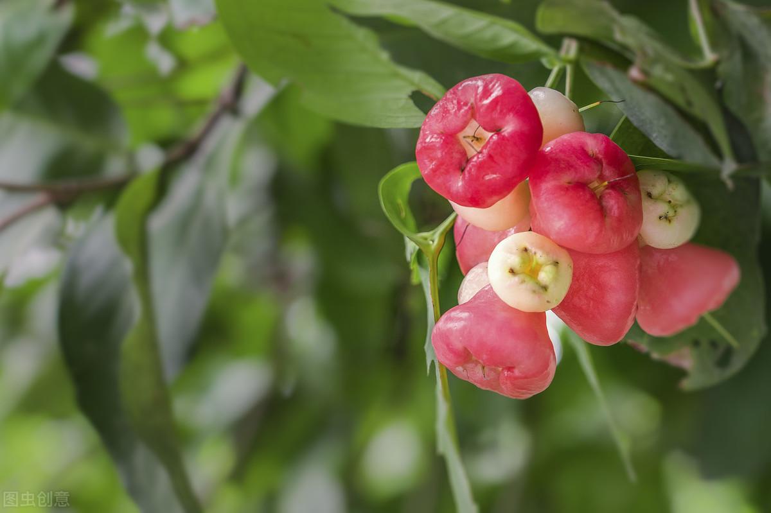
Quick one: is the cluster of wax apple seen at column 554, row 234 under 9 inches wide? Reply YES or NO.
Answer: YES
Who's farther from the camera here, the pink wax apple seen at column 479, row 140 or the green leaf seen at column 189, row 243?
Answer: green leaf
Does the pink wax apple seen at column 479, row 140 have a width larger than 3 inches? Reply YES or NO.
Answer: NO
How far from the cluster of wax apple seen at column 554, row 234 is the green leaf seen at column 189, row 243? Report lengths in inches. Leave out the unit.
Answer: 14
